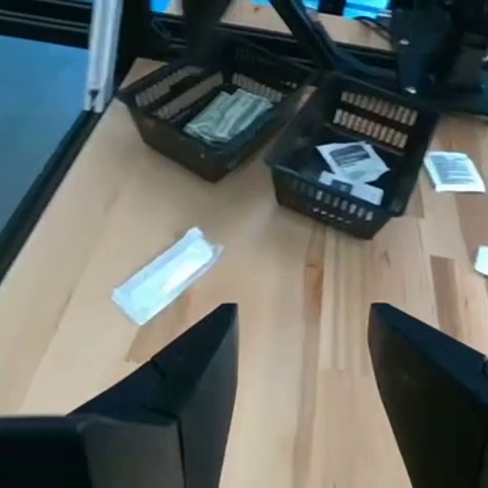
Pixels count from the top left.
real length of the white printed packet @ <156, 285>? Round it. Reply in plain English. The true length of the white printed packet @ <156, 285>, not its pixel size, is 8cm.
